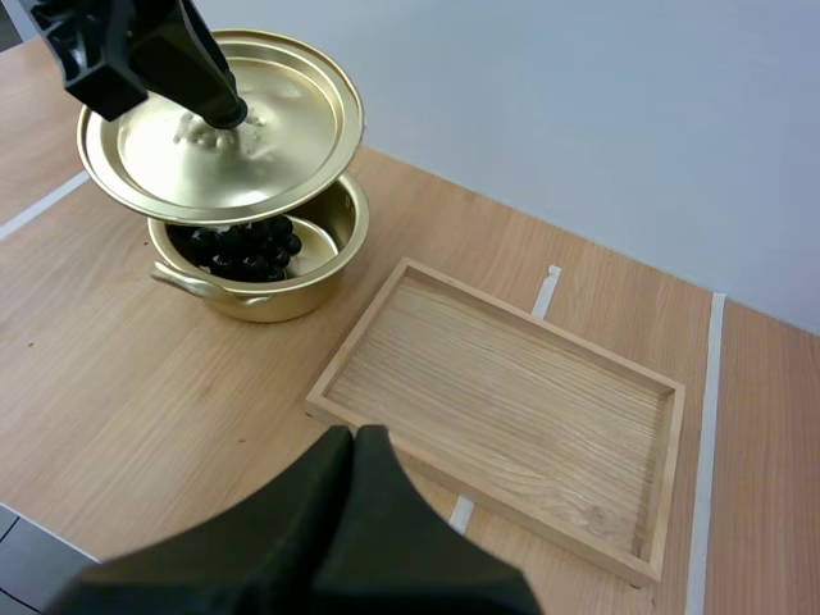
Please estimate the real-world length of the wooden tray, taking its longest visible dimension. 25.8 cm.
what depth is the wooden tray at 42.2 cm.
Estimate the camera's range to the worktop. 35.2 cm.
